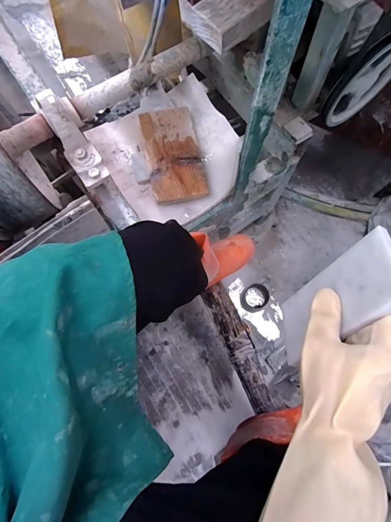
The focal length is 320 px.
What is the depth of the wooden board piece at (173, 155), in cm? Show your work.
Endpoints: (166, 109), (181, 201)
Real size ≈ 22.1 cm
Size in the image = √((181 - 166)² + (201 - 109)²) = 93 px
Distance = focal length × real size / size in the image = 320 × 22.1 / 93 = 76.0 cm
